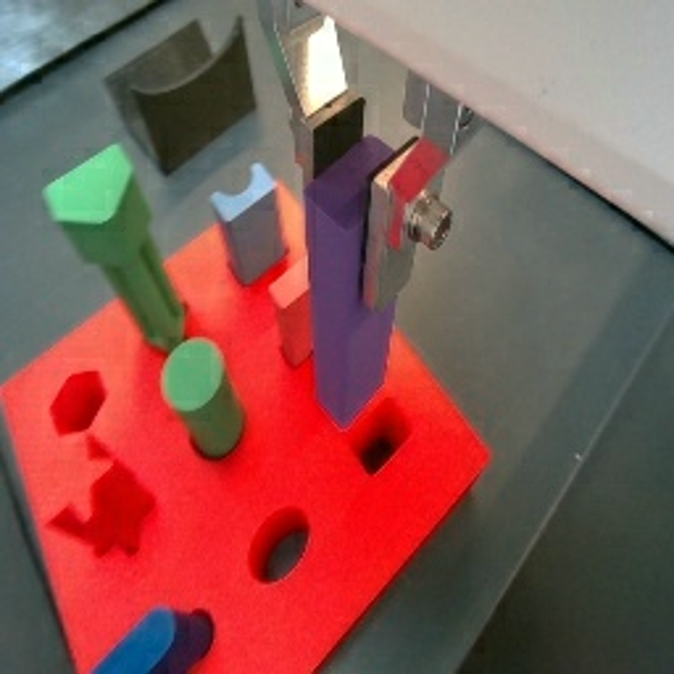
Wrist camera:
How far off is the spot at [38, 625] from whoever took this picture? It's about 25.4 cm away.
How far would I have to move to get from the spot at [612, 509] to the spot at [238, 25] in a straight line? roughly 42.9 cm
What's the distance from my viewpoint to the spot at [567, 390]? 31.1 cm, roughly.
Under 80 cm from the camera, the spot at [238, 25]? Yes.
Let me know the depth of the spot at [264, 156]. The depth is 42.8 cm.
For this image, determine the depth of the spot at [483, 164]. Close to 40.9 cm.
